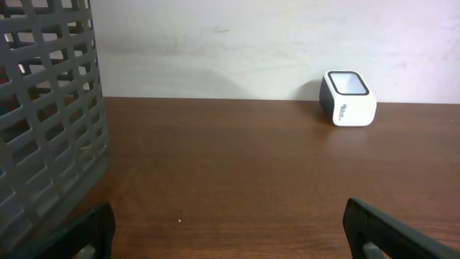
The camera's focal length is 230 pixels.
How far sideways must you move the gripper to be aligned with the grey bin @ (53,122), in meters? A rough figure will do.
Roughly 0.18 meters left.

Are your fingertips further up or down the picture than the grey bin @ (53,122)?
In the picture, the fingertips appear further down.

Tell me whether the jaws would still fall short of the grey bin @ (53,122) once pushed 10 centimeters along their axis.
yes

